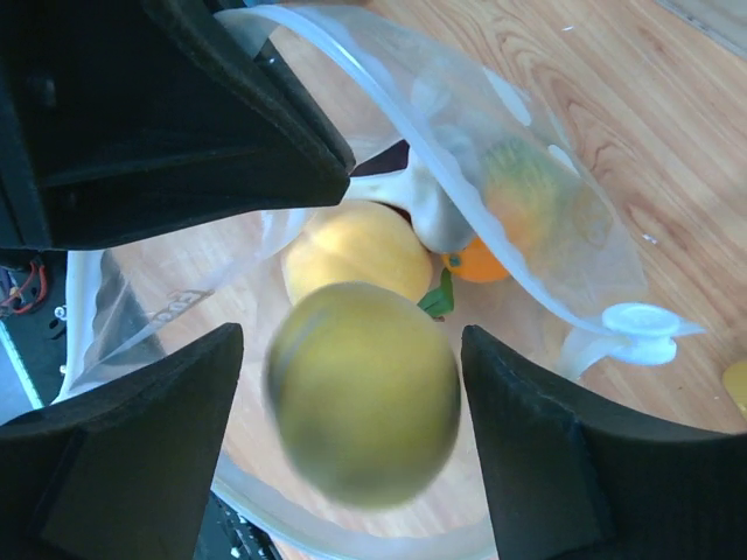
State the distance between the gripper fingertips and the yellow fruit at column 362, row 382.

Something like 2.5 centimeters.

